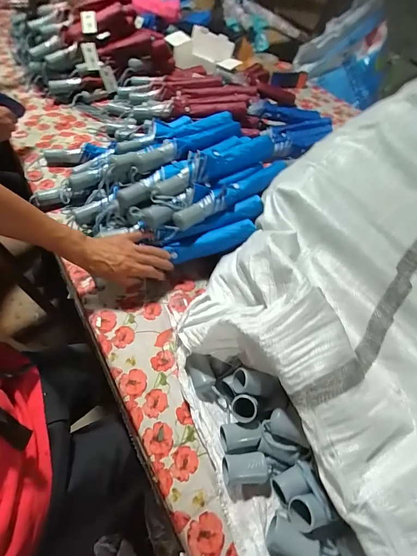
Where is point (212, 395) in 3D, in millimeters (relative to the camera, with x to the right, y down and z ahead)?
(7, 189, 508)

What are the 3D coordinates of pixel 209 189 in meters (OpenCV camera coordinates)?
(0.003, -0.184, 0.654)

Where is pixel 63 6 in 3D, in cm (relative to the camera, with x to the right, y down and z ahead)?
(-37.5, -70.3, 81.9)

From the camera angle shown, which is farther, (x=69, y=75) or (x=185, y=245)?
(x=69, y=75)

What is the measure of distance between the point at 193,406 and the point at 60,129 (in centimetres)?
87.6

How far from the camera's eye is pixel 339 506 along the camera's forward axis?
367 mm

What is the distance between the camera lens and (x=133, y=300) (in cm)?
62.7

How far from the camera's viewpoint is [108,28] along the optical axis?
91.2 cm

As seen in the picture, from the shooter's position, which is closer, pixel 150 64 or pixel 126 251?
pixel 126 251

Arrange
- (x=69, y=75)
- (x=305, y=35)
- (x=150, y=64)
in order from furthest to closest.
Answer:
(x=305, y=35)
(x=150, y=64)
(x=69, y=75)

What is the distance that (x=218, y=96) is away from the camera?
0.941m

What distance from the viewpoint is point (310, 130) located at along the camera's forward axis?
0.966 metres

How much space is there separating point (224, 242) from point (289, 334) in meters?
0.275

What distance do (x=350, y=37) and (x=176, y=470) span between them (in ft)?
4.708

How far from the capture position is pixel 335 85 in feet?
4.007

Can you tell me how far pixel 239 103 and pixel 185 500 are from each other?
961 millimetres

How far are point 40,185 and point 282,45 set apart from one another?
1259 millimetres

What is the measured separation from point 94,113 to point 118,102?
0.273 feet

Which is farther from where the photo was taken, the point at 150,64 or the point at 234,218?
the point at 150,64

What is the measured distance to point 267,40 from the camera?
1.360 m

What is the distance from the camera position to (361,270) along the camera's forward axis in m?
0.530

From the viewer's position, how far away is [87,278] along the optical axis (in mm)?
629

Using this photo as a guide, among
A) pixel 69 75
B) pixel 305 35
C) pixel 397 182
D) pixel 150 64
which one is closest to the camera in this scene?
pixel 397 182
